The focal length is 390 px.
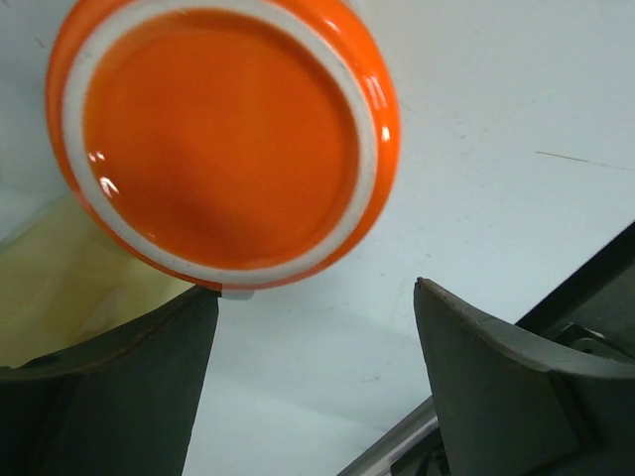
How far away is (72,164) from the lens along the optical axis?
0.091m

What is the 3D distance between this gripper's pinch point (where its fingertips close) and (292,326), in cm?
9.6

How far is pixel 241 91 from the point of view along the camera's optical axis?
0.272 ft

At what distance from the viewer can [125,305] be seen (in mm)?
149

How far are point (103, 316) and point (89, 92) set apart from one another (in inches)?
3.42

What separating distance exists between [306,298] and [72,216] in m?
0.123

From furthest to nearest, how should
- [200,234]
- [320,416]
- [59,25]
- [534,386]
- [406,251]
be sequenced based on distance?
[320,416]
[406,251]
[59,25]
[200,234]
[534,386]

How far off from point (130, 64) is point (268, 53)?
29 millimetres

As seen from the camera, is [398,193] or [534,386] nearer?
[534,386]

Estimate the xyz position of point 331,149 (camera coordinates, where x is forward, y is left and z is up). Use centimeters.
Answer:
(8.9, -0.3, 2.1)

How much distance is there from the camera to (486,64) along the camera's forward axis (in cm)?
15.7

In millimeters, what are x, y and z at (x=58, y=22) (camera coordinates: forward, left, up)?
(147, 100, 83)

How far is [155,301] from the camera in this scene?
163 millimetres

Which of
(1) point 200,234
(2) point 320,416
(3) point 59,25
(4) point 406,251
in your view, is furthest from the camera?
(2) point 320,416

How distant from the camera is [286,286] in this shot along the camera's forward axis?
0.722 ft

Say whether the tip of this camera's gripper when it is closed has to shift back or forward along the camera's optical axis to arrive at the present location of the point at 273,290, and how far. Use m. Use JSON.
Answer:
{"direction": "forward", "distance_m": 0.072}

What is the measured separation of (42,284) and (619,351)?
0.312 metres

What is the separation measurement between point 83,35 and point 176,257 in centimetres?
5.3

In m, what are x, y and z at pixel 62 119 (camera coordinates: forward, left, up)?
(0.086, 0.058, 0.027)

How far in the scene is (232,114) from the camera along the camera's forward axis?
8.6 cm

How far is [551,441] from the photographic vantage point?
64 mm

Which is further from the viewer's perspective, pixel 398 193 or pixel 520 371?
pixel 398 193

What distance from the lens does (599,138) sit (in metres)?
0.175

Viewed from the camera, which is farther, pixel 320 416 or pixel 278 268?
pixel 320 416

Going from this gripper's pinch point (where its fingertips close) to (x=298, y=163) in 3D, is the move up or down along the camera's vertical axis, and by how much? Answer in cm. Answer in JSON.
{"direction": "up", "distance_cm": 3.6}

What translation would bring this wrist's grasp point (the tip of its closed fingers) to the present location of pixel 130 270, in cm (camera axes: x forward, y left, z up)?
(0.9, 7.6, 0.6)

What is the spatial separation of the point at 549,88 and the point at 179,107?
6.04 inches
